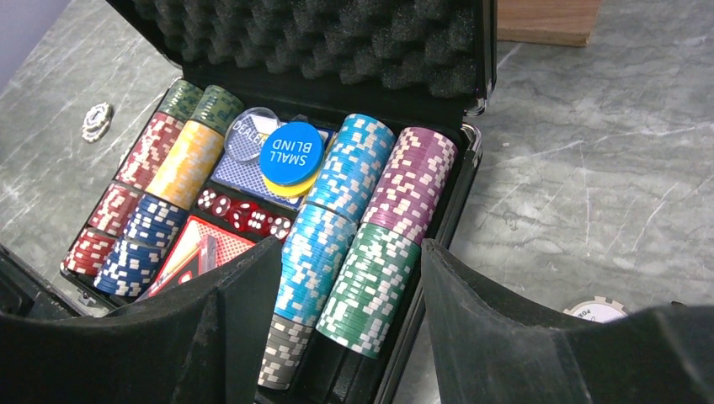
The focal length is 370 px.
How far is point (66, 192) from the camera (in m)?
0.40
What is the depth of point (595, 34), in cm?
26.3
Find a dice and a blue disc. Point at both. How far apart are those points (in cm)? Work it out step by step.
Dice: at (284, 223), depth ≈ 25.7 cm
Blue disc: at (293, 147), depth ≈ 26.3 cm
Offset across the image ≈ 5.4 cm
Depth offset = 26.3 - 25.7 = 0.6 cm
Total distance = √(offset across the image² + depth offset²) = √(5.4² + 0.6²) = 5.4 cm
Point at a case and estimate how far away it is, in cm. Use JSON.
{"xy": [321, 59], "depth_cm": 25.7}
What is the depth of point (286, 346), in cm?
21.0
